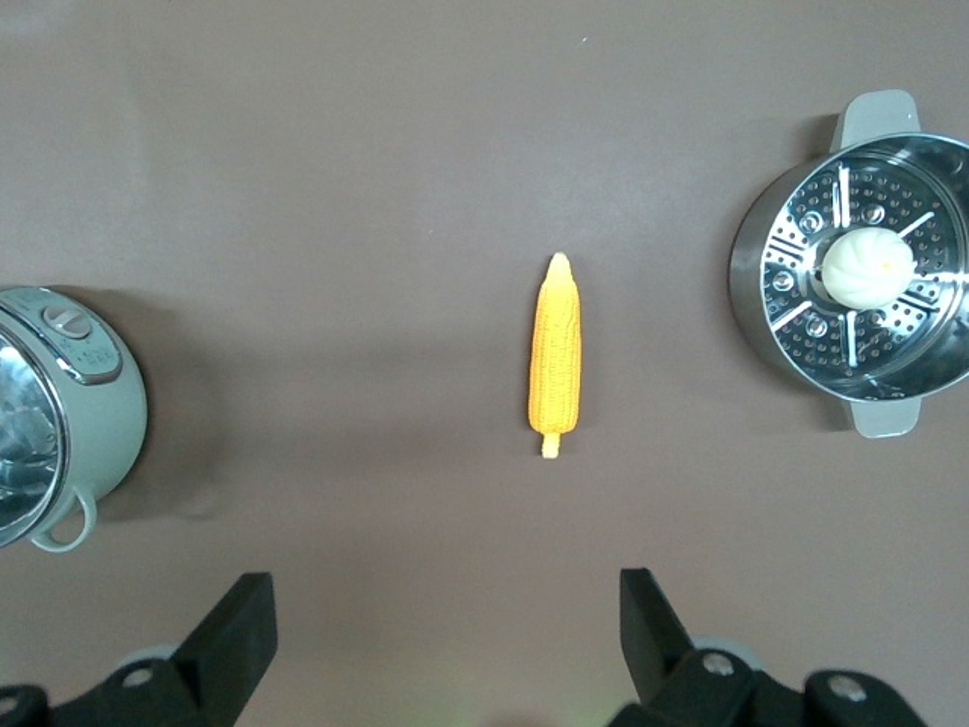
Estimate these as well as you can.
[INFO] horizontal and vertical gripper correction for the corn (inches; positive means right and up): [+3, +1]
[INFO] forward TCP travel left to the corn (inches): 16
